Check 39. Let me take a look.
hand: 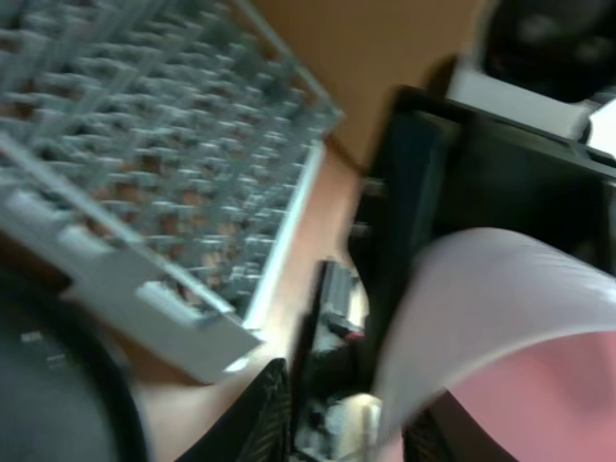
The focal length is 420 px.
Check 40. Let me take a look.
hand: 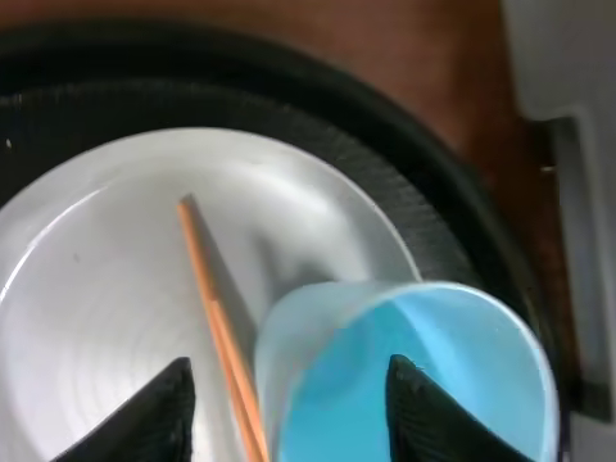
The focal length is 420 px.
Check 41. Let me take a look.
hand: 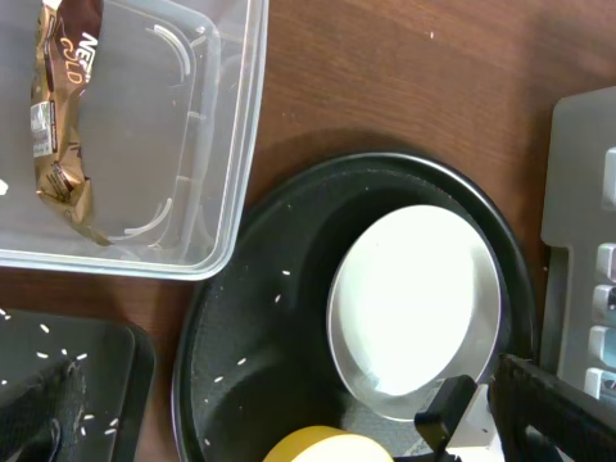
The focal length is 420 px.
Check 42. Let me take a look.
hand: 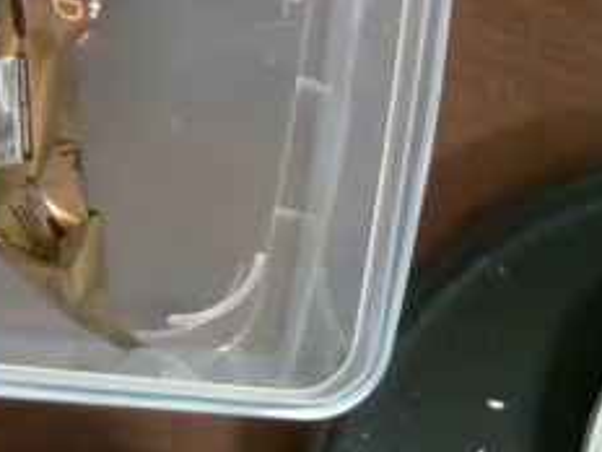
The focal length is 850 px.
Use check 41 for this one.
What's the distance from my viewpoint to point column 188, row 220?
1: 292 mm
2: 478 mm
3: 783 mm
1
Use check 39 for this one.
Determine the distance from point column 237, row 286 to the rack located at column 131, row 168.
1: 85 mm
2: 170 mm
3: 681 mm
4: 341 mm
2
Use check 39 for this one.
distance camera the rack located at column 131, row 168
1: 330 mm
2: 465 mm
2
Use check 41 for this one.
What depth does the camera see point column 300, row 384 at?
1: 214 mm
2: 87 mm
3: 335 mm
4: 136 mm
3
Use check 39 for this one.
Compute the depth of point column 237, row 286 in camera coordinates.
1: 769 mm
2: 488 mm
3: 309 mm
2
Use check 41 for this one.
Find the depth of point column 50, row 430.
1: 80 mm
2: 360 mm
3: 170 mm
1
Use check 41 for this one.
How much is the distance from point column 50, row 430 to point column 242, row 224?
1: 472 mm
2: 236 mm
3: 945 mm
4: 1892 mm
2
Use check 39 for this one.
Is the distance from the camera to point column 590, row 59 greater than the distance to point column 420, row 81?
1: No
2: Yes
1
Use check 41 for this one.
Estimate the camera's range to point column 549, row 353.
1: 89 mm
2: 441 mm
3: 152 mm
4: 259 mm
2
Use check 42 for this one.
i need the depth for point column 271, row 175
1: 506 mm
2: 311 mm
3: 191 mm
2
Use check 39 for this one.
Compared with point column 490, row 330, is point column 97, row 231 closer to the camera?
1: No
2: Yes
1
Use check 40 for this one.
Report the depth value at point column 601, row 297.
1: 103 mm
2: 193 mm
2
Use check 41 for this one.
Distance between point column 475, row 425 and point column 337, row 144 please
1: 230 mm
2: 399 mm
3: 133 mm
1
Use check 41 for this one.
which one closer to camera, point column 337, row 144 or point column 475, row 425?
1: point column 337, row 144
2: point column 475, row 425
2
